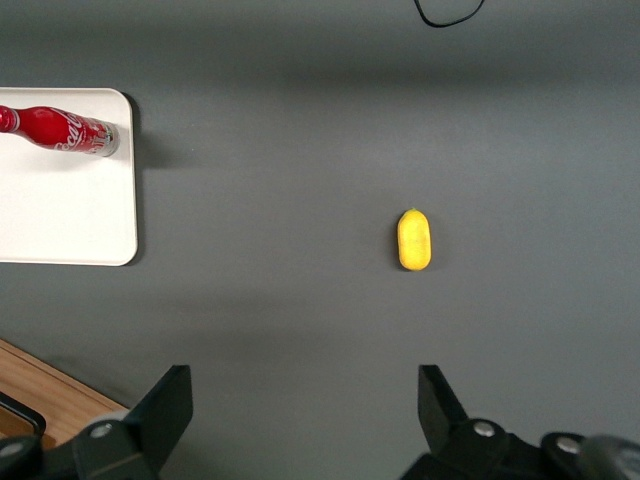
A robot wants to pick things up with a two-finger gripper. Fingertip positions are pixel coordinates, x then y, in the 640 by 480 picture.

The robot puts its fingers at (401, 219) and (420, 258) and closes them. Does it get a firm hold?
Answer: No

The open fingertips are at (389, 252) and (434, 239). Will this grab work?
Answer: Yes

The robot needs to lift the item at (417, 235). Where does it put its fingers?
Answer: [[389, 241], [433, 237]]

